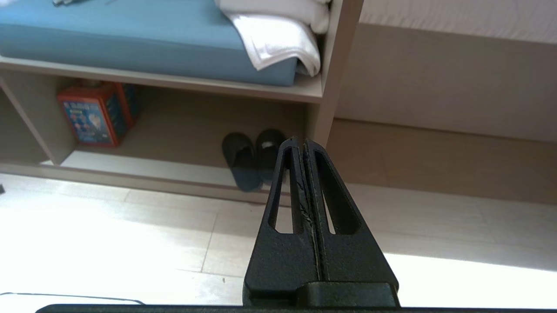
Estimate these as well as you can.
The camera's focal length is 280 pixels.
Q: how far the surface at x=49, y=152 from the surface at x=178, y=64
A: Close to 55.6 cm.
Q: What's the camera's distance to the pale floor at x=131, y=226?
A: That's 84.5 cm.
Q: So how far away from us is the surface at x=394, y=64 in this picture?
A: Somewhere near 109.7 cm.
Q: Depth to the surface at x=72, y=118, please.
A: 89.3 cm from the camera.
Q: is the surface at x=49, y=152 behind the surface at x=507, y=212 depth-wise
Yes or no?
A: no
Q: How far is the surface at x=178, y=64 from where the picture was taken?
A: Somewhere near 65.0 cm.
